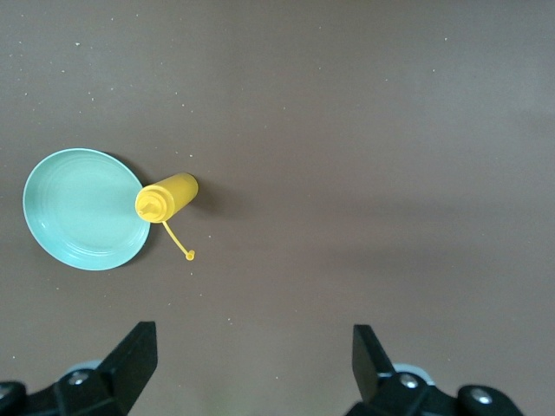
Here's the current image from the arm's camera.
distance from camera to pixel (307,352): 24 inches
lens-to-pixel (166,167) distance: 21 inches
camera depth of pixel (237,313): 24 inches
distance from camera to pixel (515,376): 25 inches
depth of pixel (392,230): 22 inches
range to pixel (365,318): 24 inches
